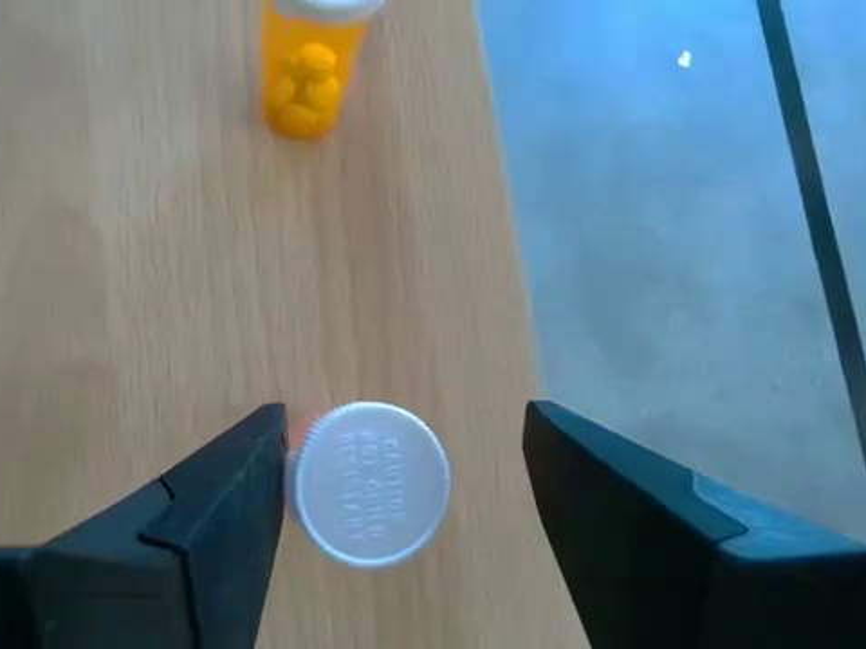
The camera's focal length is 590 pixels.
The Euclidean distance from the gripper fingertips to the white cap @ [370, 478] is 1.9 centimeters.
